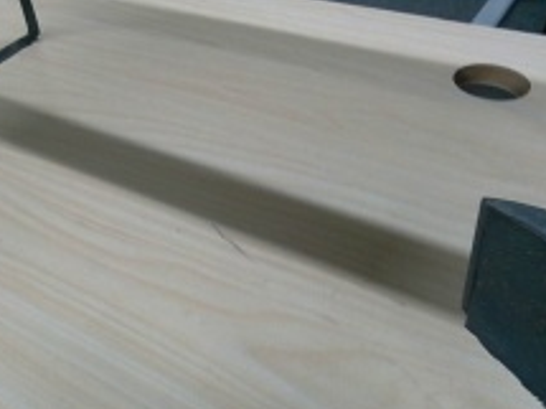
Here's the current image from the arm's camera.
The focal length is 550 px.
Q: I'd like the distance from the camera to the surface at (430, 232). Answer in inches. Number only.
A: 12.4
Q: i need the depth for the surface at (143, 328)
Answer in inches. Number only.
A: 10.4
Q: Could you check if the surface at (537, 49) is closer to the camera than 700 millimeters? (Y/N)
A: Y.
